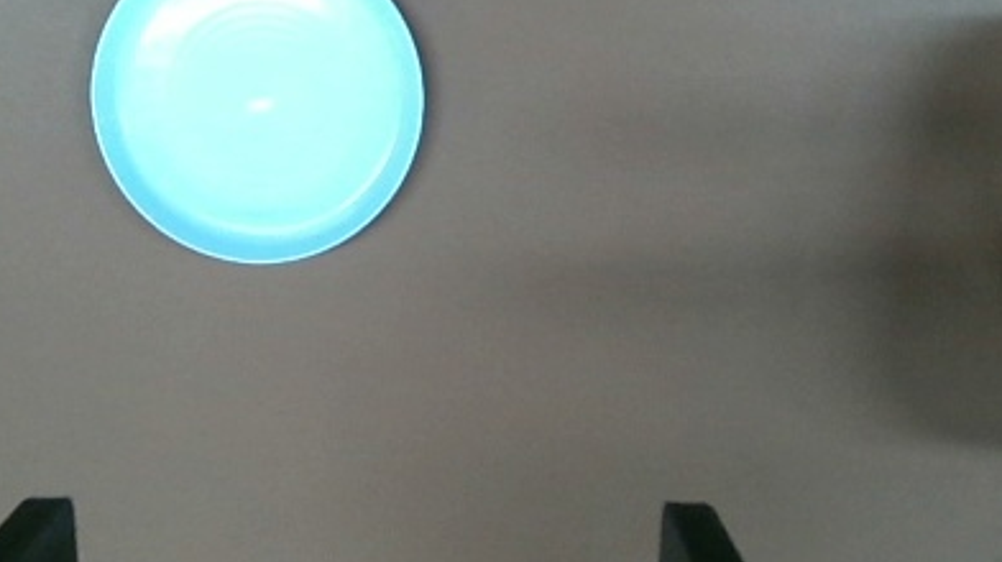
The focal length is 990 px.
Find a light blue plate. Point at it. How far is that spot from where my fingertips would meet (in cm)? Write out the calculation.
Where the fingertips would meet: at (367, 559), depth ≈ 16.4 cm
Light blue plate: at (254, 70), depth ≈ 56.4 cm
Forward = object depth − fingertip depth = 56.4 − 16.4 = 40.0 cm
Right of the fingertips ≈ -9.0 cm
Down from the fingertips ≈ -12.7 cm
Distance = √(forward² + right² + down²) = √(40.0² + (-9.0)² + (-12.7)²) = 42.9 cm
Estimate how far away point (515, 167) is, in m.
0.575
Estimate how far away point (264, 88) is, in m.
0.565
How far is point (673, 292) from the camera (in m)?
0.584
